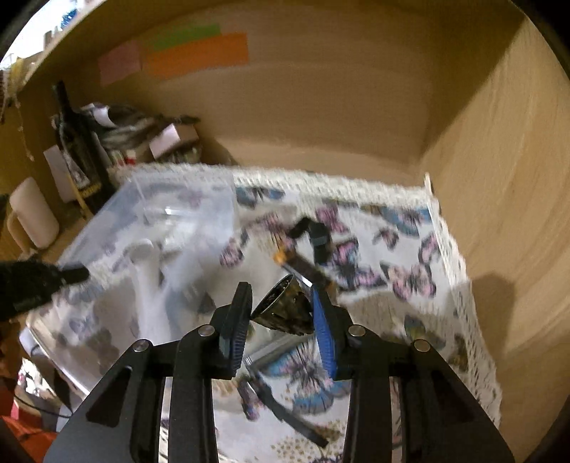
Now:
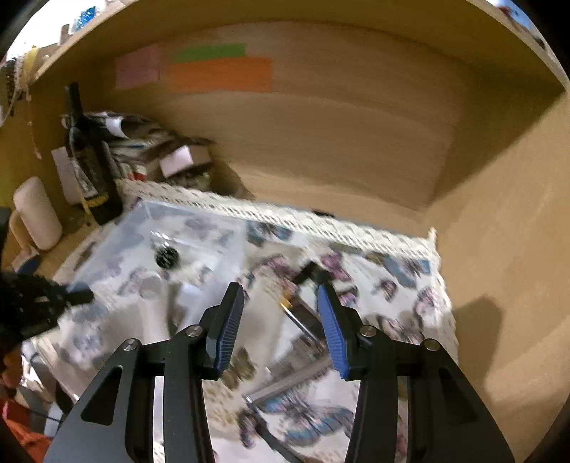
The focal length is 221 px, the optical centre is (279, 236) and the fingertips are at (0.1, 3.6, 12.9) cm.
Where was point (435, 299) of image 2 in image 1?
[440, 244]
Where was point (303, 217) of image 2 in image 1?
[293, 177]
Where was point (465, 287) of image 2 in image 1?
[467, 225]
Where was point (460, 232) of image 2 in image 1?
[455, 172]
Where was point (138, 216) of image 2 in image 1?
[131, 197]
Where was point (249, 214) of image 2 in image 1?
[239, 181]
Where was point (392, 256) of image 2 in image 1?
[389, 207]
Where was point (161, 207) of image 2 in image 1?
[152, 185]
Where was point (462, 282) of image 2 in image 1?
[464, 221]
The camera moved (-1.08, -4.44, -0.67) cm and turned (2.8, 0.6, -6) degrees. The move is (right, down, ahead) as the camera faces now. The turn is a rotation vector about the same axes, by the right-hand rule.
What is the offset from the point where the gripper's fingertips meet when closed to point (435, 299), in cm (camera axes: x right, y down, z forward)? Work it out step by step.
Same point in image 1: (440, 244)
Lens distortion: too large to triangulate
Estimated depth ≈ 24.2 cm
Right of the camera ≈ 21.9 cm
Down from the camera ≈ 8.9 cm
Offset = (right, down, depth) − fingertips = (21.9, 8.9, 24.2) − (0.1, 3.6, 12.9) = (21.8, 5.3, 11.3) cm
Would closing now pinch that exact spot? no
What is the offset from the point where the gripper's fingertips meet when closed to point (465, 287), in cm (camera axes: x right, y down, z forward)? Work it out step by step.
Same point in image 1: (467, 225)
Lens distortion: too large to triangulate
Estimated depth ≈ 19.2 cm
Right of the camera ≈ 22.7 cm
Down from the camera ≈ 6.2 cm
Offset = (right, down, depth) − fingertips = (22.7, 6.2, 19.2) − (0.1, 3.6, 12.9) = (22.6, 2.6, 6.3) cm
Would closing now pinch that exact spot? no
